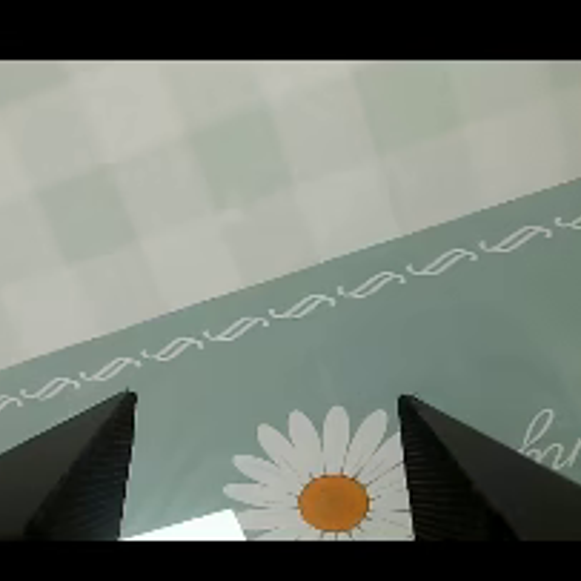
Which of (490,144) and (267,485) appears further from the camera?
(267,485)

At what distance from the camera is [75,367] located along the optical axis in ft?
1.152

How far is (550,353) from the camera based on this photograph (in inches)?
13.47

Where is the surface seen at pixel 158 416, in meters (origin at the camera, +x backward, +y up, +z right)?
(-0.358, -0.066, -0.069)

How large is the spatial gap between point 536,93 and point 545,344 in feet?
0.394

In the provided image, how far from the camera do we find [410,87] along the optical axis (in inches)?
12.04

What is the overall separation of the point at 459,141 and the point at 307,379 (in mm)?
136

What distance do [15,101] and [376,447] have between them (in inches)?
9.61

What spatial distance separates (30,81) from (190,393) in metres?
0.167

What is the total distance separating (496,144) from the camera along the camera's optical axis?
0.312 meters

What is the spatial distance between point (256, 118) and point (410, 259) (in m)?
0.097

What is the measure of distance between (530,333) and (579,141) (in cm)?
9.2

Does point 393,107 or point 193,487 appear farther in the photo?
point 193,487

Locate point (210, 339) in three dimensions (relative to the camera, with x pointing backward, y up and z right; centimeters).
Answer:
(-34.4, -2.4, -4.0)

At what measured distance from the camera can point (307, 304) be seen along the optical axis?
33.8cm

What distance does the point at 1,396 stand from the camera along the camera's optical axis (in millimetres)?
357

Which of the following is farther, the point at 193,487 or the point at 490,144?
the point at 193,487

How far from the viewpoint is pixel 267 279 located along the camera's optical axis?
1.096 feet

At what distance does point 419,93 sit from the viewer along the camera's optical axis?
307mm

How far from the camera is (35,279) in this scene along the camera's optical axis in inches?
13.26

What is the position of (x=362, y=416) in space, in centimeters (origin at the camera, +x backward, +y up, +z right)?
(-35.5, -6.5, 3.7)
